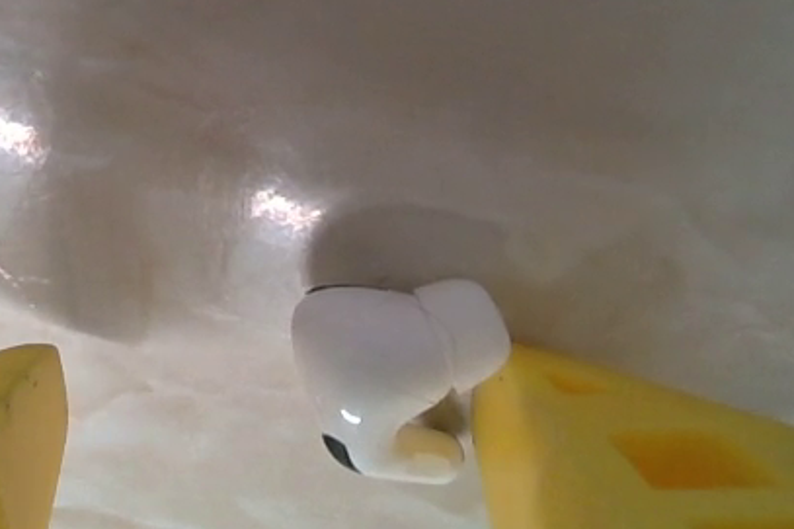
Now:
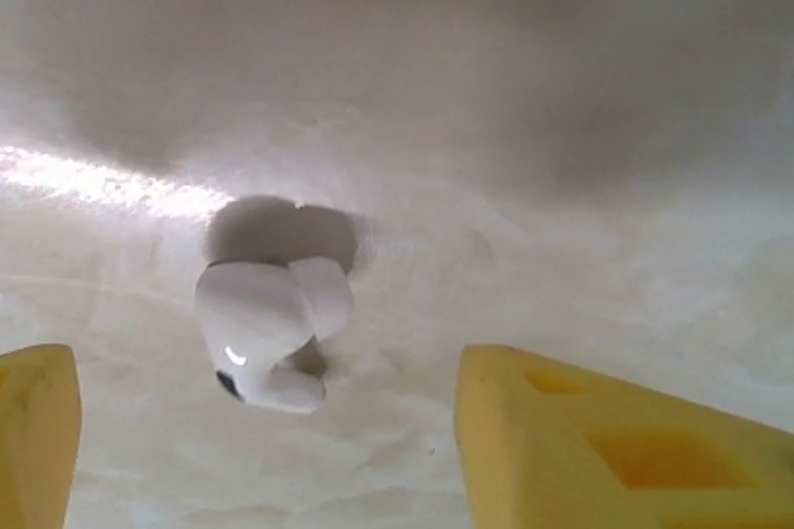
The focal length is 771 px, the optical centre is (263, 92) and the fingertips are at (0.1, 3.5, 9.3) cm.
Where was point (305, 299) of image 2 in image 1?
[440, 335]
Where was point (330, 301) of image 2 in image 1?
[474, 339]
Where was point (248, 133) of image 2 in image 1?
[368, 111]
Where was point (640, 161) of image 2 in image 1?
out of view
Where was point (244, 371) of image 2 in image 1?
[361, 434]
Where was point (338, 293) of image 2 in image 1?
[484, 329]
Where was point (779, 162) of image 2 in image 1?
out of view
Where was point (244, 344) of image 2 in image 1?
[359, 396]
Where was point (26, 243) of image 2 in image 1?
[65, 240]
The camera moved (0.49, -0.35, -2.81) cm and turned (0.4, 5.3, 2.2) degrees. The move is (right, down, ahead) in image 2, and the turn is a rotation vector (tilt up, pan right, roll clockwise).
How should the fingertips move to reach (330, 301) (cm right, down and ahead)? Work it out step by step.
Match in image 1: (474, 339)
Lens distortion: small
With the camera's turn undone = (474, 339) rotated by (-0.4, -5.3, -2.2) degrees = (409, 333)
Disparity in x = 409 - 330 = 79 px
Pixels from centre = 409 - 263 = 146 px
Depth = (focal length * move right - pixels from centre * move ahead) / disparity = (771 * 0.49 - 146 * (-2.81)) / 79 = (377.79 - (-410.26)) / 79 = 788.05 / 79 = 10.0 cm
Right of the camera = (x - centre x) * depth / focal length = (330 - 263) * 10.0 / 771 = 0.9 cm
Down from the camera = (y - centre y) * depth / focal length = (301 - 92) * 10.0 / 771 = 2.7 cm
Offset = (right, down, depth) - fingertips = (0.9, 2.7, 10.0) - (0.1, 3.5, 9.3) = (0.8, -0.8, 0.7) cm
Is that point where the fingertips would close? maybe
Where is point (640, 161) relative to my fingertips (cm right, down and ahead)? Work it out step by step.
Match in image 1: out of view, so can't triangulate
Depth by eye: about 10.6 cm
Right of the camera = (x - centre x) * depth / focal length = (640 - 263) * 10.6 / 771 = 5.2 cm
Down from the camera = (y - centre y) * depth / focal length = (161 - 92) * 10.6 / 771 = 0.9 cm
Offset = (right, down, depth) - fingertips = (5.2, 0.9, 10.6) - (0.1, 3.5, 9.3) = (5.1, -2.6, 1.3) cm
Is that point where the fingertips would close? no
